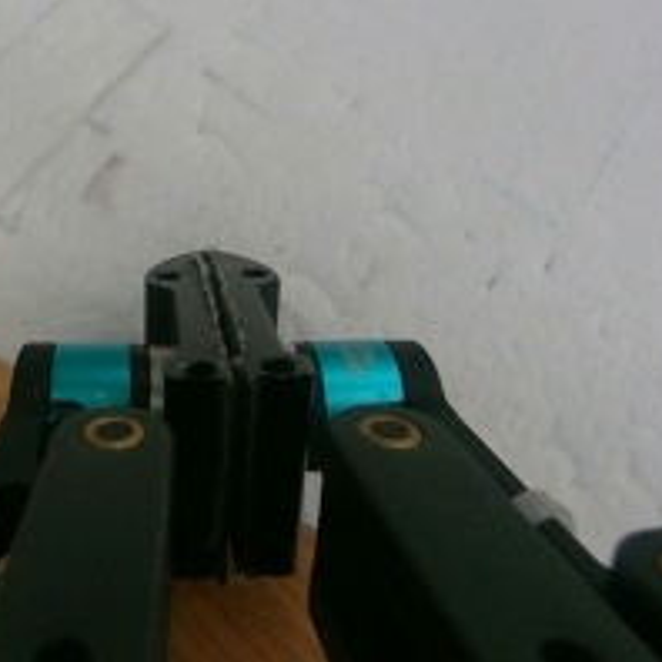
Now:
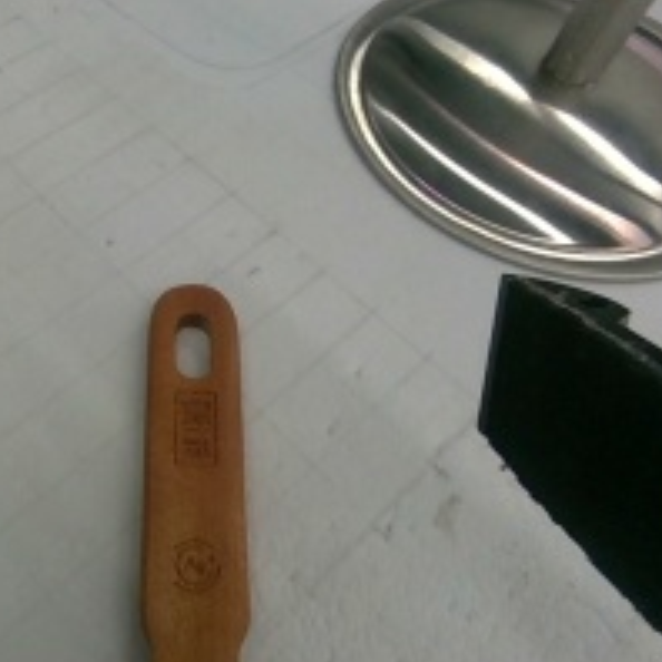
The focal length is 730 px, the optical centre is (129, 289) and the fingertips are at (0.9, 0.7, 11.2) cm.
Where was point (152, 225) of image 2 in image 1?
out of view
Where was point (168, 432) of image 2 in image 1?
out of view
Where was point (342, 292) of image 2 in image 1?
out of view
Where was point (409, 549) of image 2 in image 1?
[45, 241]
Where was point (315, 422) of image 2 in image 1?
out of view
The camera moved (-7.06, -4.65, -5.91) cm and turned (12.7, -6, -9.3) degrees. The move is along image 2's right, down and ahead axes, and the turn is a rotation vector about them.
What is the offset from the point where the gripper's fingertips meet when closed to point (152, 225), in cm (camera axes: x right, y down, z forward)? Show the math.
Match in image 1: out of view, so can't triangulate
Depth by eye ≈ 23.0 cm
Right of the camera = (x - centre x) · depth / focal length = (152 - 129) · 23.0 / 730 = 0.7 cm
Down from the camera = (y - centre y) · depth / focal length = (225 - 289) · 23.0 / 730 = -2.0 cm
Offset = (right, down, depth) - fingertips = (0.7, -2.0, 23.0) - (0.9, 0.7, 11.2) = (-0.2, -2.7, 11.8) cm
Between the fingers? no
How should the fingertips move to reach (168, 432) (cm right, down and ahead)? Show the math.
Match in image 1: out of view, so can't triangulate
Depth by eye ≈ 18.3 cm
Right of the camera = (x - centre x) · depth / focal length = (168 - 129) · 18.3 / 730 = 1.0 cm
Down from the camera = (y - centre y) · depth / focal length = (432 - 289) · 18.3 / 730 = 3.6 cm
Offset = (right, down, depth) - fingertips = (1.0, 3.6, 18.3) - (0.9, 0.7, 11.2) = (0.1, 2.9, 7.1) cm
Between the fingers? no
